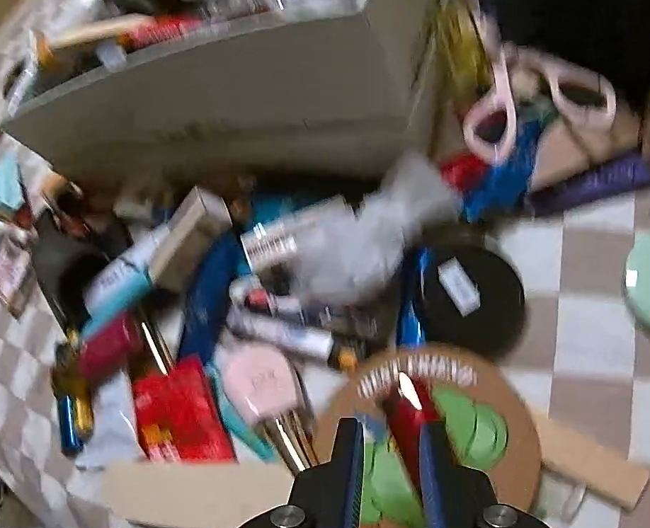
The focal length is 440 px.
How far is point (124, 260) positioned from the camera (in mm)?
258

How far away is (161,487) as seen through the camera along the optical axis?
19.5 centimetres

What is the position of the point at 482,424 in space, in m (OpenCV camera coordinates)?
(0.062, 0.063, 0.157)

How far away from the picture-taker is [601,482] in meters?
0.133

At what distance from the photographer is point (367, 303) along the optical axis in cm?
19.3

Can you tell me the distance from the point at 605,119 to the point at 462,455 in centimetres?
16.3

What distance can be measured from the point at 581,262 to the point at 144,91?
237 mm

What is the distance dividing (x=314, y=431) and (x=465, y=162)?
15.6cm

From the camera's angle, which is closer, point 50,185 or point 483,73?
point 483,73

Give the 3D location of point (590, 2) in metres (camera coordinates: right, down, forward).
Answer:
(0.131, -0.146, 0.170)

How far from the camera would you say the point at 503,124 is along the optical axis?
0.205 metres

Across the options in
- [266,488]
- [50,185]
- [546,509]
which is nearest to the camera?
[546,509]

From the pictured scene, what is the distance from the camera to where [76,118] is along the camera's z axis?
0.239 metres

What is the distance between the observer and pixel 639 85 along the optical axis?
0.184 meters

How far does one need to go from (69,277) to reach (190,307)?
0.305 ft

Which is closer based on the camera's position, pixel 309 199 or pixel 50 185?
pixel 309 199

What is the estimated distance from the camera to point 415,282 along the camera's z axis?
0.192m

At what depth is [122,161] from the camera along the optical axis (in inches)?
11.16

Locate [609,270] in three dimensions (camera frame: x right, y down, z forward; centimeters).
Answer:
(13.5, 0.0, 17.8)

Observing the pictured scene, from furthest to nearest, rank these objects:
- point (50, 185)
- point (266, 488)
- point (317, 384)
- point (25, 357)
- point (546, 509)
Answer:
1. point (50, 185)
2. point (25, 357)
3. point (317, 384)
4. point (266, 488)
5. point (546, 509)

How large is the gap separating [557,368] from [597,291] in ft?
0.141
